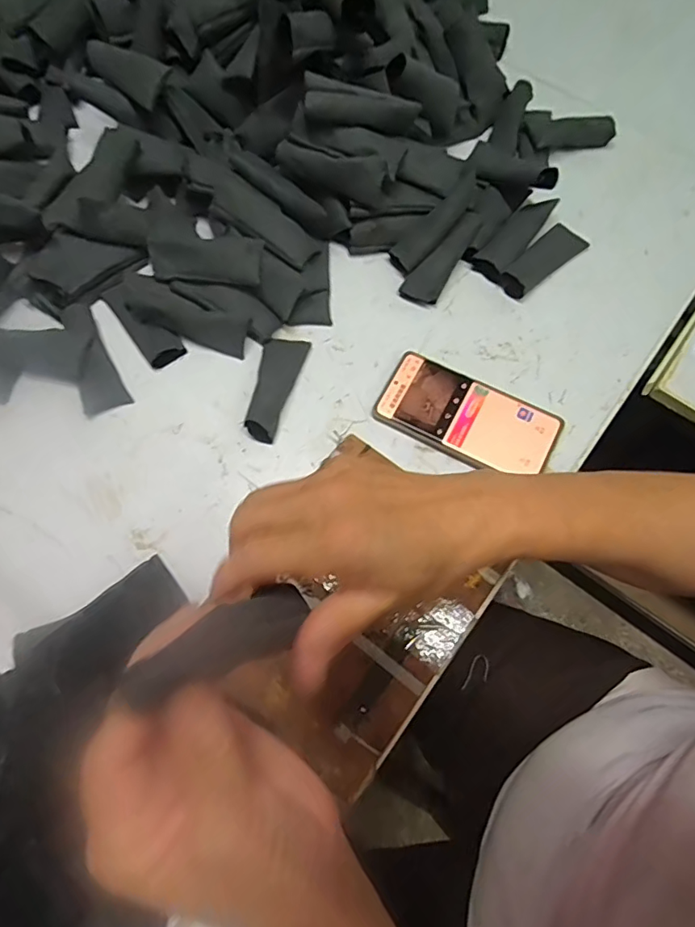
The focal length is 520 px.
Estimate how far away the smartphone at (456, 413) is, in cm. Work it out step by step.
Edges: (386, 383), (550, 455)
True span across the view ~ 16.2 cm
Span in pixels = sqrt((550 - 386)**2 + (455 - 383)**2) = 179 px
Depth = focal length * true span / span in pixels = 520 * 16.2 / 179 = 47.1 cm
